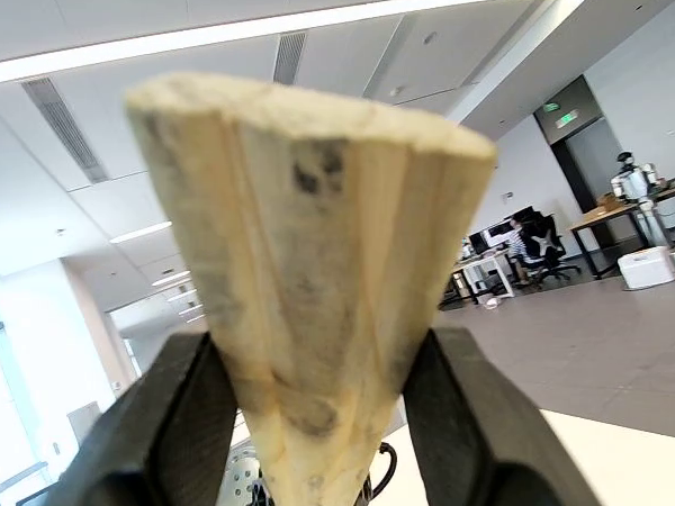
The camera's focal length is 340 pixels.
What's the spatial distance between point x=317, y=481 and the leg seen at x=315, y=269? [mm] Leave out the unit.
71
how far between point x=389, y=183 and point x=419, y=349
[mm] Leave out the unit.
41
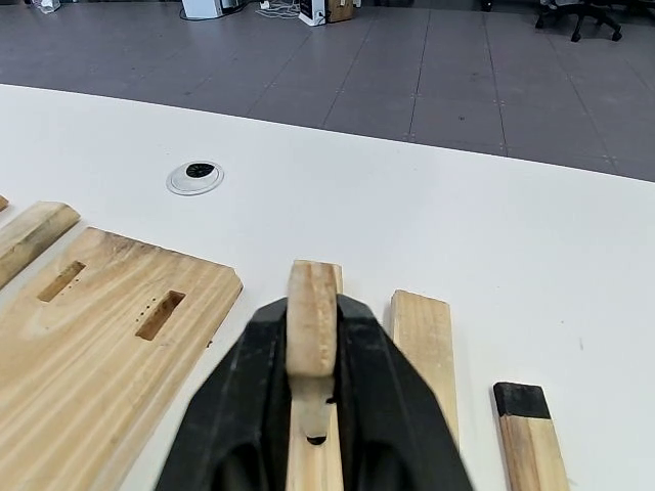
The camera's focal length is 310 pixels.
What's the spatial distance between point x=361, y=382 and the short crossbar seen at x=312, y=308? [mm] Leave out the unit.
25
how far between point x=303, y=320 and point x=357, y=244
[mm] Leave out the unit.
173
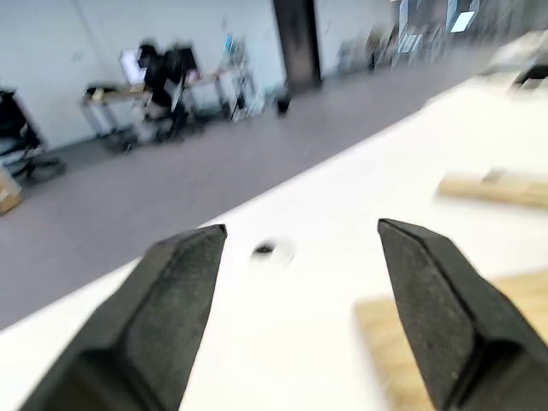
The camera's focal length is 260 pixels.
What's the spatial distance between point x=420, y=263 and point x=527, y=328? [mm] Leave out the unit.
24
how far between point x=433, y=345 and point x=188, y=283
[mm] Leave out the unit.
66
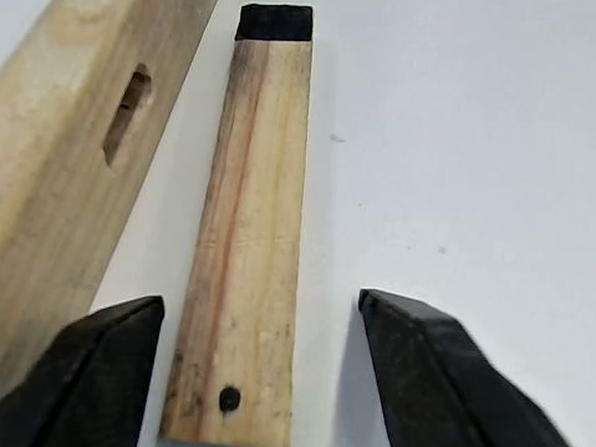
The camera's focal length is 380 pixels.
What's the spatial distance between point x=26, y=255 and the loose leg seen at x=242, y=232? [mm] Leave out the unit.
50
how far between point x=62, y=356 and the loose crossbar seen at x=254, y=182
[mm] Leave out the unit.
67
